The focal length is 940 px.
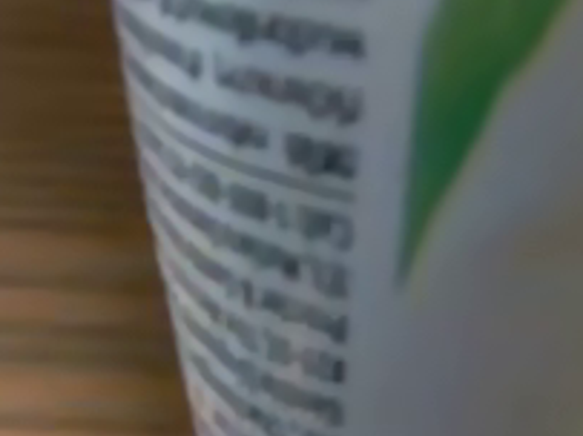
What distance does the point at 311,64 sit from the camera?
5.1 centimetres

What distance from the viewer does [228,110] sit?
56 mm

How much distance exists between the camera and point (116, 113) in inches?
3.82

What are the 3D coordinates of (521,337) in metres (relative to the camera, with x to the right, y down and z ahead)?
(0.014, 0.007, 0.055)

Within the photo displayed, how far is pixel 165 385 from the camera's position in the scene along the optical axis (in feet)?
0.371

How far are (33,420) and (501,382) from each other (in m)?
0.075

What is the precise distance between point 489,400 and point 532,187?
1.4 centimetres

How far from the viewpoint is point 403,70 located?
0.162ft

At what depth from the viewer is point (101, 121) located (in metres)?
0.098

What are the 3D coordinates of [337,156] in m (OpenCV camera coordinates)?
(0.003, -0.003, 0.053)

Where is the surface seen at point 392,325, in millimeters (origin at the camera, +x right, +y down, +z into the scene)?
(6, 7, 56)

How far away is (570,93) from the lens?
4.9 centimetres

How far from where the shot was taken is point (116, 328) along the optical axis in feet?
0.359

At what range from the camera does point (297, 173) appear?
55 millimetres
